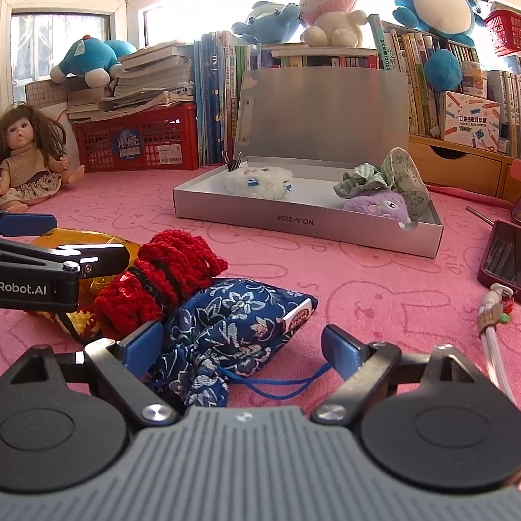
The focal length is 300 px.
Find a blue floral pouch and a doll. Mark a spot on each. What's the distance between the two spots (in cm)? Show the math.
Blue floral pouch: at (229, 328), depth ≈ 12.9 cm
Doll: at (27, 165), depth ≈ 48.3 cm
Offset in the image plane ≈ 50.4 cm
Depth offset = 48.3 - 12.9 = 35.4 cm
Total distance = sqrt(offset in the image plane^2 + depth offset^2) = sqrt(50.4^2 + 35.4^2) = 61.6 cm
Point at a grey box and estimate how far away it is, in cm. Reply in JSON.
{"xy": [311, 122], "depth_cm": 49.4}
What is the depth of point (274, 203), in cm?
29.6
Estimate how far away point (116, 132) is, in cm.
64.0
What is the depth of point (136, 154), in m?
0.645
